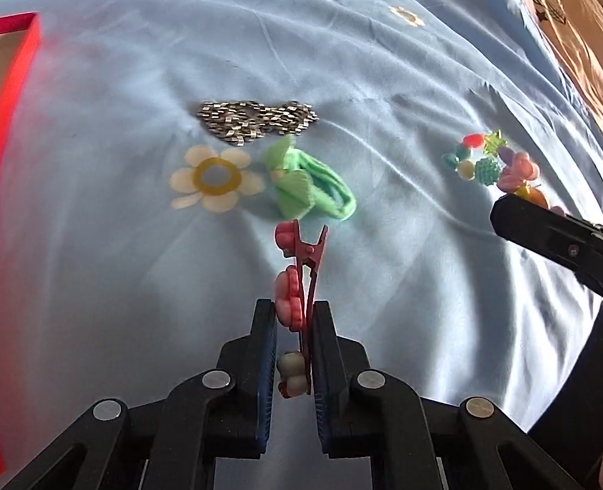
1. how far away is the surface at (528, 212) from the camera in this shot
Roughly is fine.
roughly 0.12 metres
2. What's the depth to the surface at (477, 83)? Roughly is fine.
roughly 0.29 metres
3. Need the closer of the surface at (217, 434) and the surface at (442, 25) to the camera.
the surface at (217, 434)
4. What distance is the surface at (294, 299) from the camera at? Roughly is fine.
roughly 0.11 metres
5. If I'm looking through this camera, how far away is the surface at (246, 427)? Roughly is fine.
roughly 0.07 metres
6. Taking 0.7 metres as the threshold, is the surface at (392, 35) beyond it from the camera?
no
